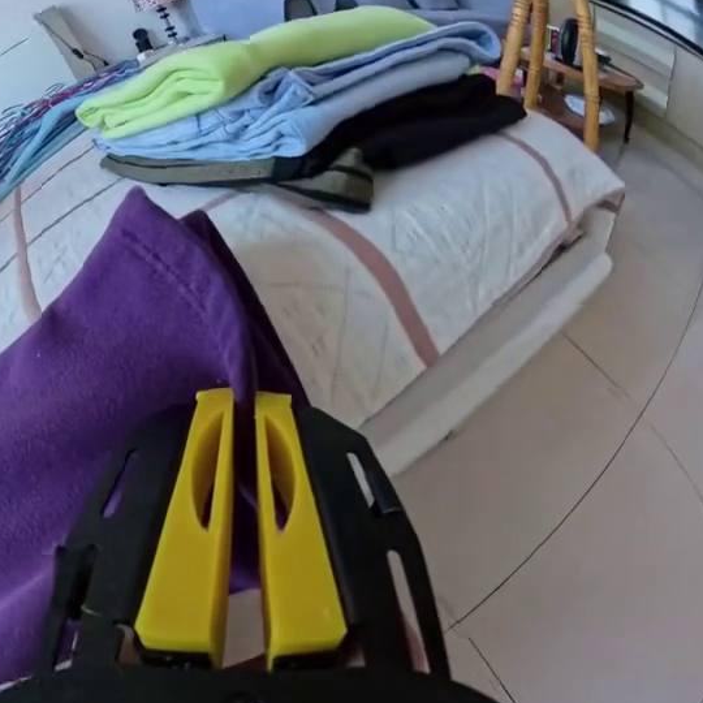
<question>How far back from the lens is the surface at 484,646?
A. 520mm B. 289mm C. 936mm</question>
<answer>A</answer>
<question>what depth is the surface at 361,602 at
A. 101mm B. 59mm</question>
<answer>B</answer>
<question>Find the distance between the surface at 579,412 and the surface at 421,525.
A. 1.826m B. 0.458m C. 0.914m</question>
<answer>B</answer>
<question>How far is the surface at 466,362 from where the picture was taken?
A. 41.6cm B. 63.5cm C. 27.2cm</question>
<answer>C</answer>
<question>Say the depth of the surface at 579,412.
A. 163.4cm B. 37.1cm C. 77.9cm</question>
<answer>C</answer>
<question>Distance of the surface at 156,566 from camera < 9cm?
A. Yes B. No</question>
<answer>A</answer>
